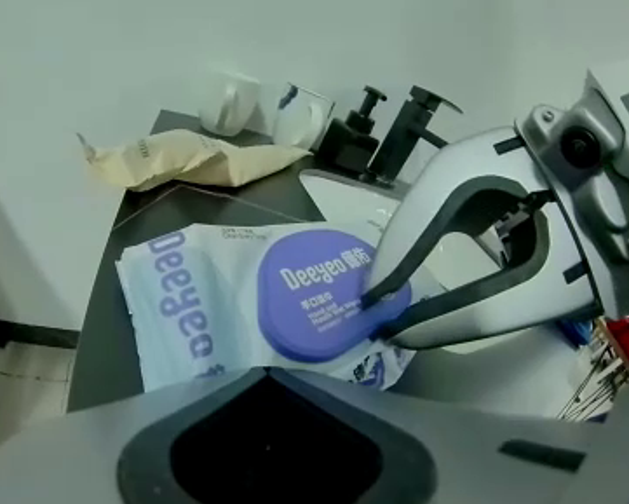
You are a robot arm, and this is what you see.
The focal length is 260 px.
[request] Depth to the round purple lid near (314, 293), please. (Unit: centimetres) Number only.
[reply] 12.7
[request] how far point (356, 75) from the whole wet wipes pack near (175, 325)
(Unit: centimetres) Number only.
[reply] 45.1
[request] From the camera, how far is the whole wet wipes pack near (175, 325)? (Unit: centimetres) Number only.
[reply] 10.4
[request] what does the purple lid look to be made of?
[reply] Plastic
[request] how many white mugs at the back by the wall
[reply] Two
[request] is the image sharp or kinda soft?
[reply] It's a bit soft and low-res, though the large print on the pack is still readable.
